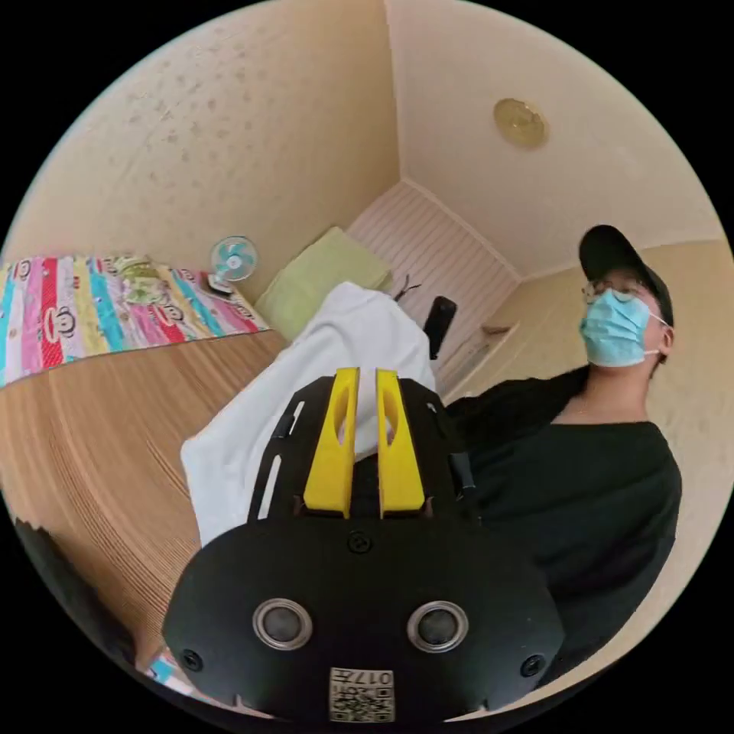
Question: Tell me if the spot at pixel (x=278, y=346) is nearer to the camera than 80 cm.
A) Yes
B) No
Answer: B

